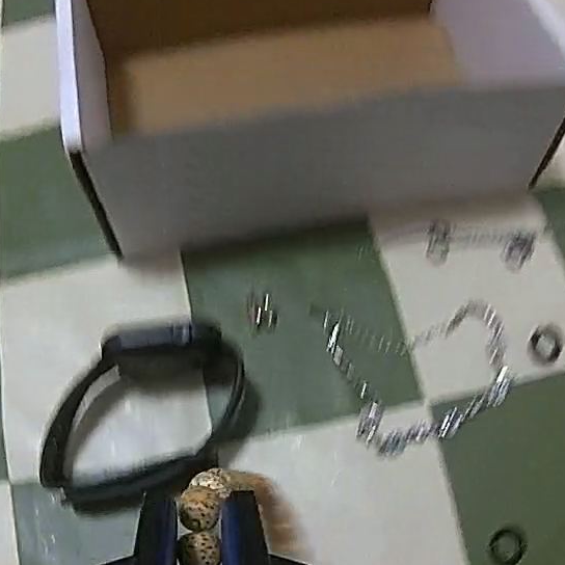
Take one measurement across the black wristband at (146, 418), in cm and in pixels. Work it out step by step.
Physical size ≈ 7.6 cm
Edge pixels: (84, 508), (213, 324)
Size in the image = √((213 - 84)² + (508 - 324)²) = 225 px
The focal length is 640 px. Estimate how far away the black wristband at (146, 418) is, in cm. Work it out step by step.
Depth = focal length · physical size / size in the image = 640 · 7.6 / 225 = 21.6 cm
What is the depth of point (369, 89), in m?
0.266
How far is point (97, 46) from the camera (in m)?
0.264
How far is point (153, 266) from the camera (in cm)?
24.6
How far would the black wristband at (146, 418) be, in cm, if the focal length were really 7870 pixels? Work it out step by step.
Depth = focal length · physical size / size in the image = 7870 · 7.6 / 225 = 265.8 cm
